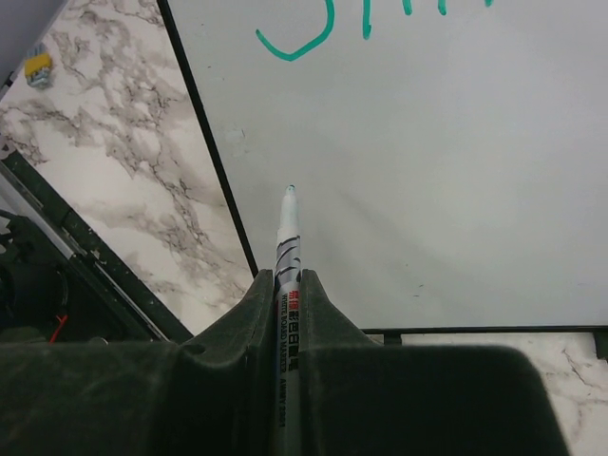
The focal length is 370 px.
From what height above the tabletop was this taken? roughly 320mm
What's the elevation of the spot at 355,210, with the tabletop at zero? roughly 89mm
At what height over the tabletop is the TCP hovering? roughly 177mm
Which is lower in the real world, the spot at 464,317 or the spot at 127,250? the spot at 127,250
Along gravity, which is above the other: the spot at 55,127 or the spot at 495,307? the spot at 495,307
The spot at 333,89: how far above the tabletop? roughly 136mm
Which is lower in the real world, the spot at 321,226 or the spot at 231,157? the spot at 321,226
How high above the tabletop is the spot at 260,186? roughly 104mm
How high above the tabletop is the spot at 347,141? roughly 118mm
